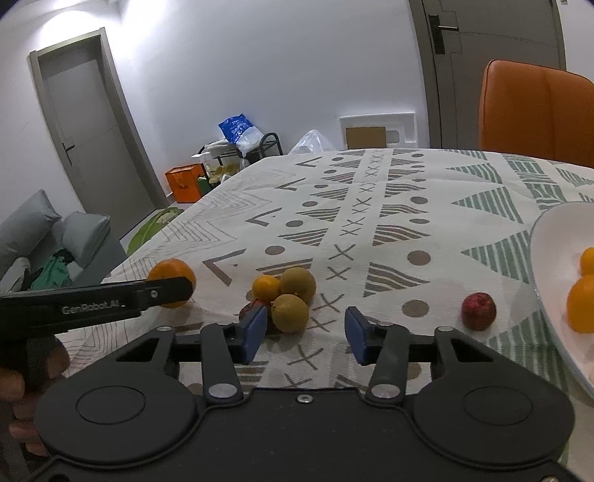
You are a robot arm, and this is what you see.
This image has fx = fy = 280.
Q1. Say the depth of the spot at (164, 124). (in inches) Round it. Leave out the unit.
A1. 84

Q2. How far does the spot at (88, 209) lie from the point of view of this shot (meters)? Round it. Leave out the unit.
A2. 1.92

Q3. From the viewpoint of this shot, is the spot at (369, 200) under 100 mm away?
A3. no

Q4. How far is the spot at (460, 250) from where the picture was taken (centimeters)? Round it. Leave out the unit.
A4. 20

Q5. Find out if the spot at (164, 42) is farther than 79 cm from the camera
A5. yes

